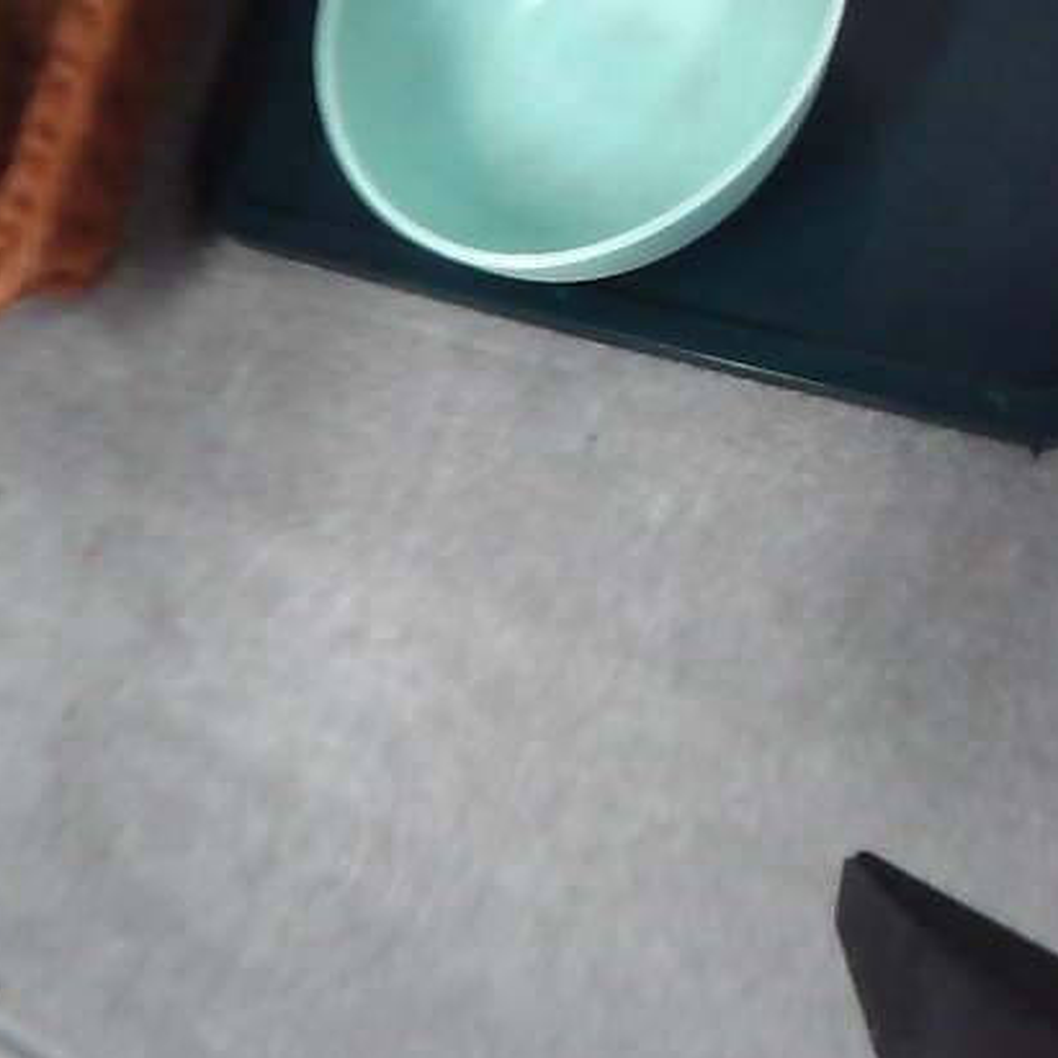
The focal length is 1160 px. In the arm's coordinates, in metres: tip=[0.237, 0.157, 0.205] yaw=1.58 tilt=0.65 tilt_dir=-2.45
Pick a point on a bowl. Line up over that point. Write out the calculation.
Bowl: pixel (541, 140)
Spot straight below the gripper: (725, 822)
Error right in the picture ≈ -0.042 m
Error up in the picture ≈ 0.176 m
Picture right, in the arm's axes = (cos(yaw), sin(yaw)) = (cos(1.58), sin(1.58)) = (-0.009, 1.000)
Picture up, in the arm's axes = (-sin(yaw), cos(yaw)) = (-1.000, -0.009)
Move = error right × picture right + error up × picture up = -0.042 × (-0.009, 1.000) + 0.176 × (-1.000, -0.009) = (-0.176, -0.044) m
New position = tip + move = (0.237, 0.157) + (-0.176, -0.044) = (0.061, 0.113) m
Distance to move = √((-0.176)² + (-0.044)²) = 0.181 m
Lined up before the move (within 0.02 m)? 0.181 ≥ 0.02, so no
